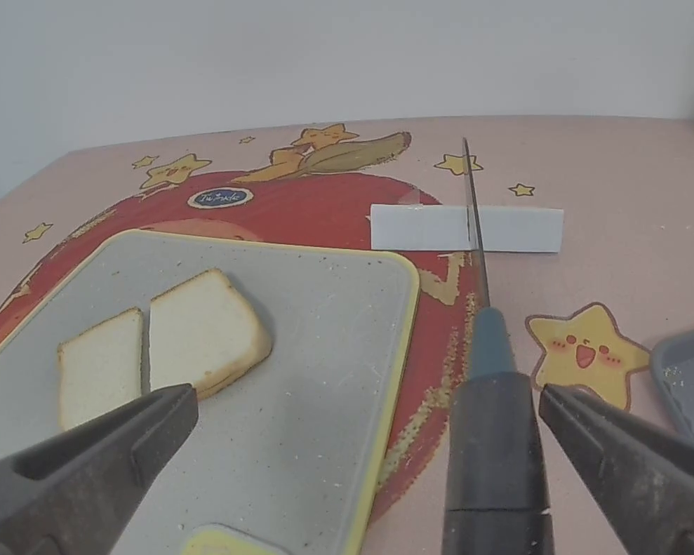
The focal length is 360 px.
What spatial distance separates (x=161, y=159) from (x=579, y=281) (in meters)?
0.459

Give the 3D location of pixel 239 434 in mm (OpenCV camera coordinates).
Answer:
(-45, 67, 150)

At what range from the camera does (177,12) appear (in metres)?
0.360

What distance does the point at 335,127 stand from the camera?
1.347ft

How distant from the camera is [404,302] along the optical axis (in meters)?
0.191

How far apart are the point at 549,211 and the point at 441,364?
0.362 ft

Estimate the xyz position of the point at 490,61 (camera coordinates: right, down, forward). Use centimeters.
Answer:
(16.1, -23.7, 34.0)

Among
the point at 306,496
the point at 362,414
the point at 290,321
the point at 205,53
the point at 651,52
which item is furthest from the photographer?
the point at 205,53

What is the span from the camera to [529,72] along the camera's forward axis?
0.338m

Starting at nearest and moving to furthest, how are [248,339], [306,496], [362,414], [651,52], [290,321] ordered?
[306,496], [362,414], [248,339], [290,321], [651,52]

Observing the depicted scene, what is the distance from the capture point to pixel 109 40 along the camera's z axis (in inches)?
15.59

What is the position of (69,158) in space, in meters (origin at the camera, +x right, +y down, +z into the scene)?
(-0.470, -0.179, 0.505)

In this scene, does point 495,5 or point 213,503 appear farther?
point 495,5

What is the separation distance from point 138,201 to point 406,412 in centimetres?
32.8

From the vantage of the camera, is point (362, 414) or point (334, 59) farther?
point (334, 59)

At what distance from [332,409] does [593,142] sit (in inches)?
13.77

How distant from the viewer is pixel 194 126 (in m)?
0.466

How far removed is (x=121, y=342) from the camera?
18.0 cm

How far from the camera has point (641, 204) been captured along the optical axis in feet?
0.723

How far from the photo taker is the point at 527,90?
1.158 feet

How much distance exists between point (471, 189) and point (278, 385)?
0.195 meters

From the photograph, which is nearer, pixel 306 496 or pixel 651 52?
pixel 306 496

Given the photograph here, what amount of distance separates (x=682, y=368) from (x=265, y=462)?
0.602 feet
